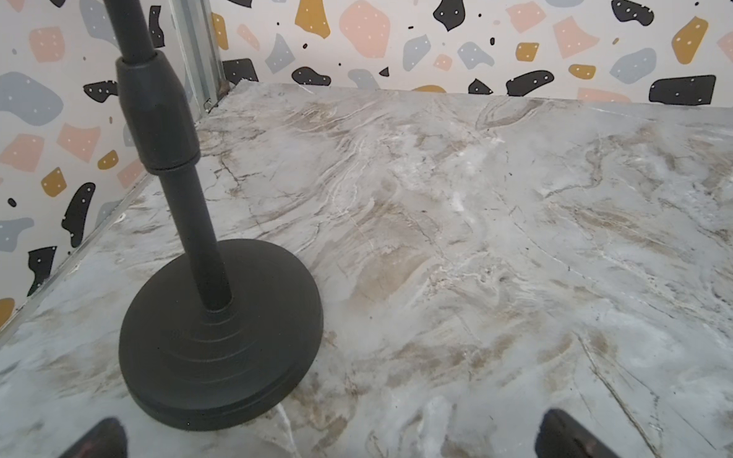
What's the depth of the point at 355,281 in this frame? 10.7 inches.
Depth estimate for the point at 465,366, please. 9.1 inches.
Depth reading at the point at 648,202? 13.0 inches.
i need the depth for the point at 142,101 5.9 inches.
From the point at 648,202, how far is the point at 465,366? 8.1 inches.
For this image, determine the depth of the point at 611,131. 15.9 inches.
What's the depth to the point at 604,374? 9.1 inches.
